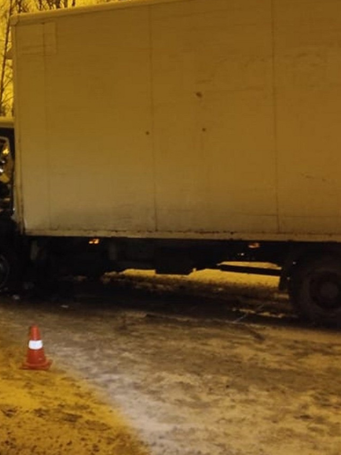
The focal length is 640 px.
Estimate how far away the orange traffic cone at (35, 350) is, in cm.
540.2
